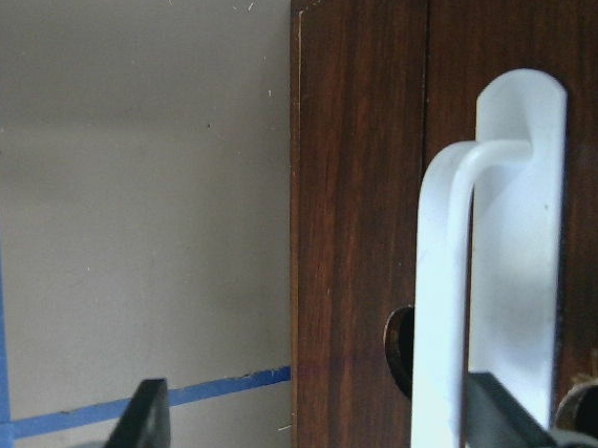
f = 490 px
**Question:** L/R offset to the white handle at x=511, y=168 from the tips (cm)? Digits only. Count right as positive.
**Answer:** 6.0

